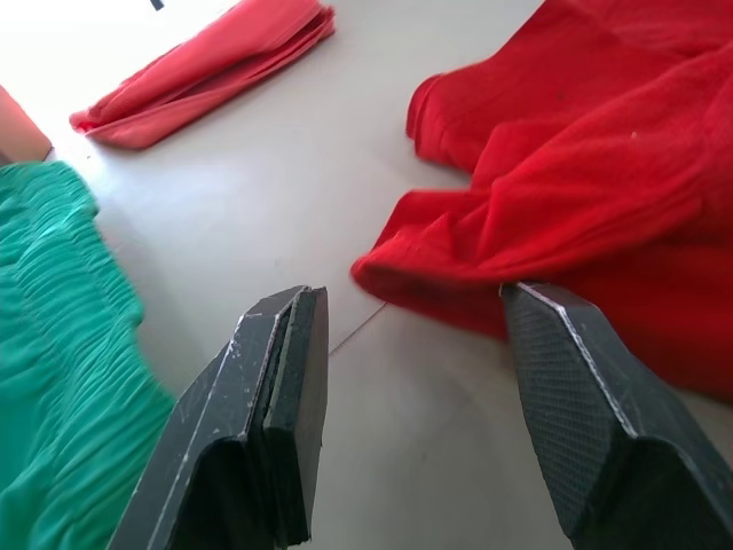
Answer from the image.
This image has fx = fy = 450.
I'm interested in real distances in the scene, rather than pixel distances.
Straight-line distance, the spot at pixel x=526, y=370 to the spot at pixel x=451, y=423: 2.5 centimeters.
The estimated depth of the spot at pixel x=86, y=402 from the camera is 8.9 centimeters.
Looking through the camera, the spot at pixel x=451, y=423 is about 9.9 centimeters away.
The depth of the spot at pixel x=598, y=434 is 5.8 centimeters.
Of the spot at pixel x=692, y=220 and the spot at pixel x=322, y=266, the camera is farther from the spot at pixel x=322, y=266.
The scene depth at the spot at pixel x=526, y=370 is 8.3 centimeters.
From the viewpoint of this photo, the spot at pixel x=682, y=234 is 8.6 centimeters away.
